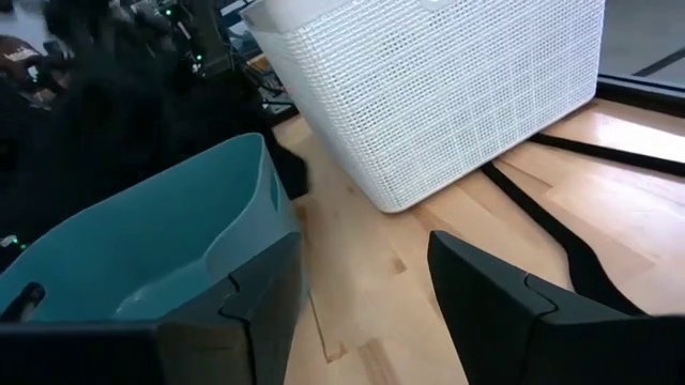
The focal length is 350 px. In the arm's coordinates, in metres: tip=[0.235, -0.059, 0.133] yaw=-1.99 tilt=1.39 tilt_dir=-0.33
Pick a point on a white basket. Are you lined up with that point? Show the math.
White basket: pixel (450, 87)
Where the gripper would land if lowered straight down: below the picture
Offset right in the picture: about 0.071 m
Offset up in the picture: about 0.213 m
Picture right, in the arm's axes = (cos(yaw), sin(yaw)) = (cos(-1.99), sin(-1.99)) = (-0.407, -0.913)
Picture up, in the arm's axes = (-sin(yaw), cos(yaw)) = (0.913, -0.407)
Move = offset right * picture right + offset up * picture up = 0.071 * (-0.407, -0.913) + 0.213 * (0.913, -0.407) = (0.166, -0.152) m
Target = tip + move = (0.235, -0.059) + (0.166, -0.152) = (0.401, -0.211) m
Length of the move = sqrt(0.166^2 + (-0.152)^2) = 0.225 m
Lined up (within 0.02 m)? 0.225 >= 0.02, so no
